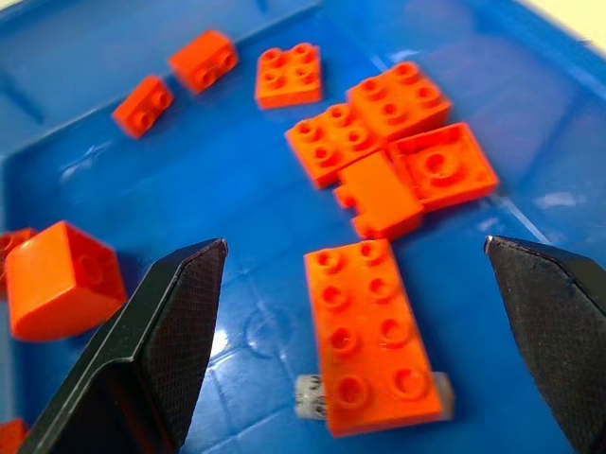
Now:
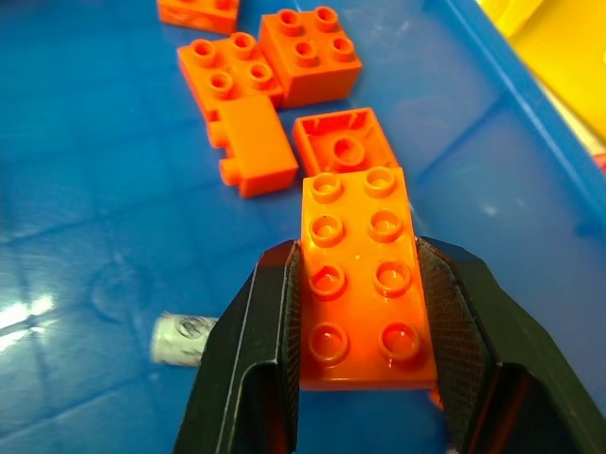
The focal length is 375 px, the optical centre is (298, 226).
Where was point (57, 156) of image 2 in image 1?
[207, 234]
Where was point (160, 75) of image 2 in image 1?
[269, 152]
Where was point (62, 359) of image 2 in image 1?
[233, 390]
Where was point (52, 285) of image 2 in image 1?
[218, 332]
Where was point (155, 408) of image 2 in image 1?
[308, 426]
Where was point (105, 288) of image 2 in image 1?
[255, 331]
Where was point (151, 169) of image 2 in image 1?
[274, 230]
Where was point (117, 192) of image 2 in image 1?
[252, 253]
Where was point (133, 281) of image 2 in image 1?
[275, 323]
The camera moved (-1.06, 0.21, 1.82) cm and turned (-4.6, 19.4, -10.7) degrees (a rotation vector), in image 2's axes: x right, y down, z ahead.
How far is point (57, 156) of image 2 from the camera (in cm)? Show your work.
Match in image 1: (207, 234)
Lens distortion: small
Without the rotation = (207, 234) rotated by (4.6, -19.4, 10.7) degrees = (57, 170)
Parallax in y = 170 - 156 = 14 px
Pixels from centre = 170 - 226 = -56 px
Depth = (focal length · move down - pixels from centre · move ahead) / parallax = (375 · 0.21 - (-56) · 1.82) / 14 = (78.75 - (-101.92)) / 14 = 180.67 / 14 = 12.9 cm
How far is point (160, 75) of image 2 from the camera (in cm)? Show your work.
Match in image 1: (269, 152)
Lens distortion: small
Without the rotation = (269, 152) rotated by (4.6, -19.4, 10.7) degrees = (151, 95)
Parallax in y = 95 - 75 = 20 px
Pixels from centre = 95 - 226 = -131 px
Depth = (focal length · move down - pixels from centre · move ahead) / parallax = (375 · 0.21 - (-131) · 1.82) / 20 = (78.75 - (-238.42)) / 20 = 317.17 / 20 = 15.9 cm
